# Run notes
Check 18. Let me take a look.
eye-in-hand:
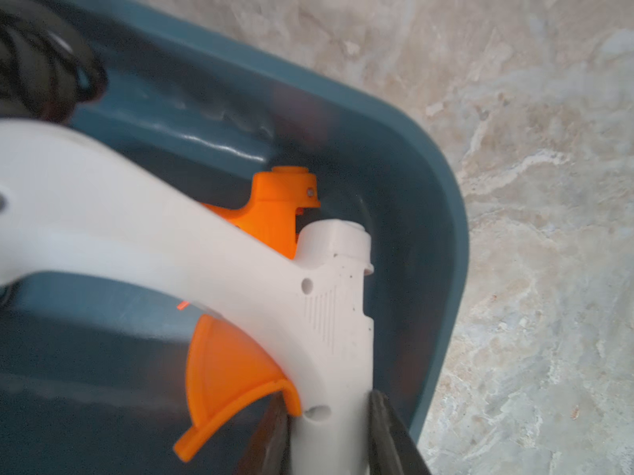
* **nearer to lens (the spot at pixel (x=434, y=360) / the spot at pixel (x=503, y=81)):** The spot at pixel (x=434, y=360).
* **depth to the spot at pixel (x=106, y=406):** 14.6 centimeters.
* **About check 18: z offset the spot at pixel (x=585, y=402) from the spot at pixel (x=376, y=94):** 4.4 centimeters.
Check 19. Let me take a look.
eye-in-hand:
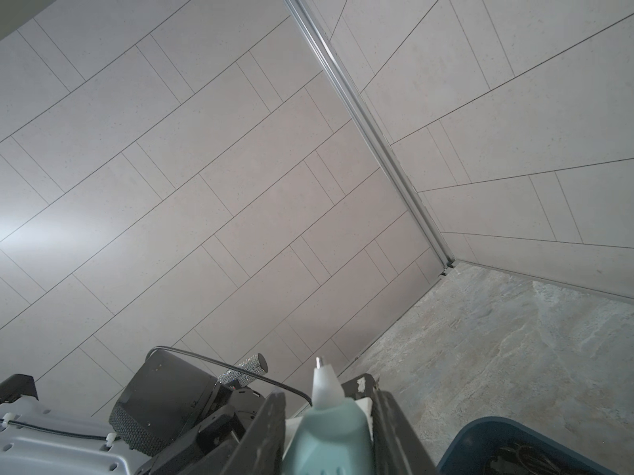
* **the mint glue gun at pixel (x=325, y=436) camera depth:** 6.1 centimeters.
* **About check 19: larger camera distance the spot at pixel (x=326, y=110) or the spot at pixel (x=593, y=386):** The spot at pixel (x=326, y=110).
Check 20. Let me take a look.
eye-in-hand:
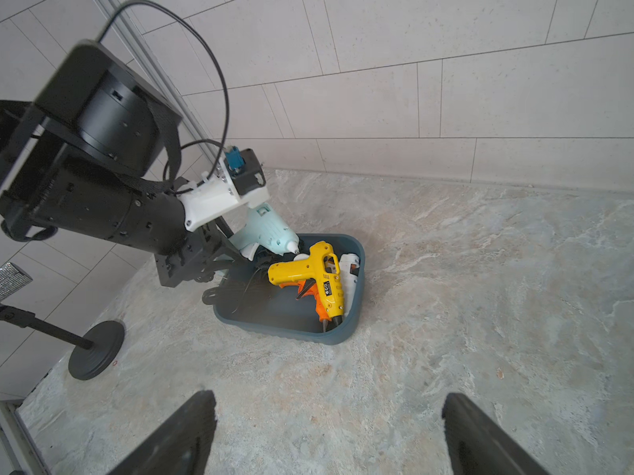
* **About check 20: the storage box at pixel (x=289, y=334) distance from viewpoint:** 40.1 centimeters.
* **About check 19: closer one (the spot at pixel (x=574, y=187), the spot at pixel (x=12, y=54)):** The spot at pixel (x=574, y=187).
